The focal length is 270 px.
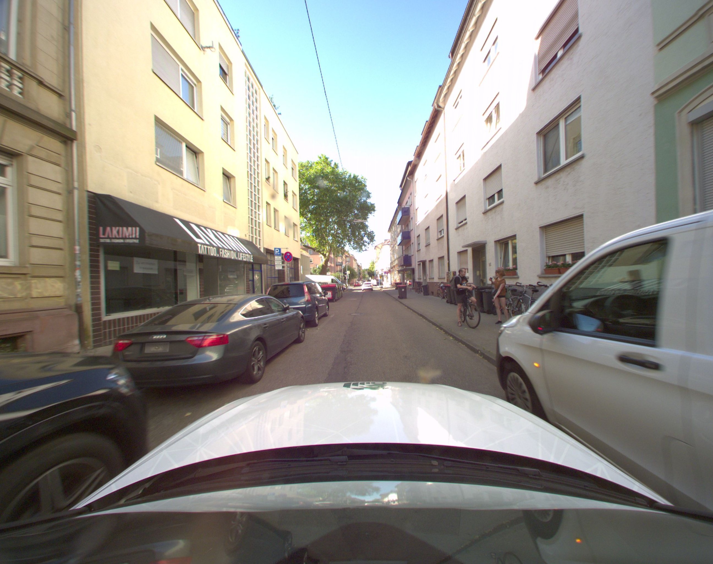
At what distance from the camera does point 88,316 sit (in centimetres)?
609

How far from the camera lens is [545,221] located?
25.0 ft

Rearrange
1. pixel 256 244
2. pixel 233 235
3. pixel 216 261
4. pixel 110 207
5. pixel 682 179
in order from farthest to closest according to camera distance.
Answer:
pixel 256 244
pixel 216 261
pixel 233 235
pixel 110 207
pixel 682 179

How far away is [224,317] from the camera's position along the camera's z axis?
3.80 metres

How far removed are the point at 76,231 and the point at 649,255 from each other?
9.11 m

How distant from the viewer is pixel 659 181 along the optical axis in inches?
182

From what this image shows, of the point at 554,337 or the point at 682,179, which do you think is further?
the point at 682,179

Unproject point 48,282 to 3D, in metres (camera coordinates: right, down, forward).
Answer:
(-6.25, 0.04, 5.33)

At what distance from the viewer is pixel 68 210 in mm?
5776

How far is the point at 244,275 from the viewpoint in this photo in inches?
544

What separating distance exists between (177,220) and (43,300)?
3.95 meters

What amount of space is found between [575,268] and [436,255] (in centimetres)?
1796

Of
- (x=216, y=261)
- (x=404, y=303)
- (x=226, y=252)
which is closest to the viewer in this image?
(x=226, y=252)

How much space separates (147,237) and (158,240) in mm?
287

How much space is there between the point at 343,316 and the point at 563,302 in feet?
33.4

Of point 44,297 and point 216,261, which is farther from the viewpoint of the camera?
point 216,261

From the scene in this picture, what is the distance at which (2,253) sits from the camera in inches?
194

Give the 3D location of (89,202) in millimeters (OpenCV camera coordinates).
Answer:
(-6330, -1789, 6217)

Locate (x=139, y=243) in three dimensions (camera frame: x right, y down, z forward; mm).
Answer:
(-5269, -858, 6336)

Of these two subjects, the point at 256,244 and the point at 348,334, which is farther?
the point at 256,244

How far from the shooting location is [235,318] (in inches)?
160

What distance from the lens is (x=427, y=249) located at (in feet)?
73.3

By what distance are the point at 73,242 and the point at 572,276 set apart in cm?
887
